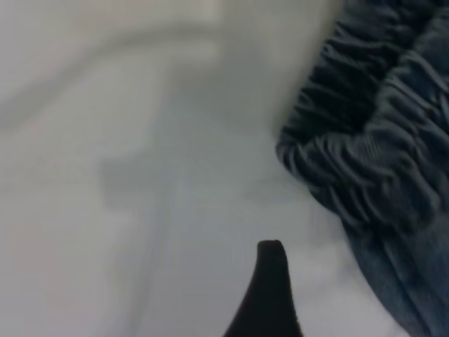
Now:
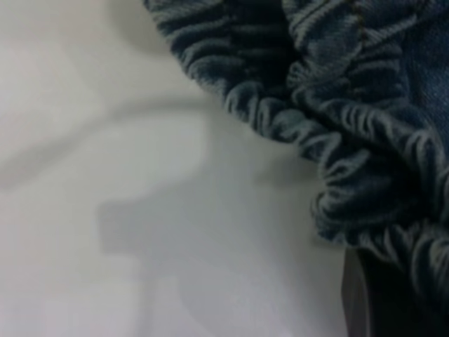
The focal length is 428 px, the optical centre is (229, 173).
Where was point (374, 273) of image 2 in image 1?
on the gripper
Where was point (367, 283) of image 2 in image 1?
on the gripper
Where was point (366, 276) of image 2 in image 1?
on the gripper
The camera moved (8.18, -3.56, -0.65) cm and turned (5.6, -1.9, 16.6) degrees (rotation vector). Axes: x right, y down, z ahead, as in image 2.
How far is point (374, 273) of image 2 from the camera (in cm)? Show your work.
Match in image 1: it moves with the camera, so can't triangulate
Depth by eye ~ 10.6 cm
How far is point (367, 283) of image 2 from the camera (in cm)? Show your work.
Match in image 1: it moves with the camera, so can't triangulate
Depth by eye ~ 10.3 cm
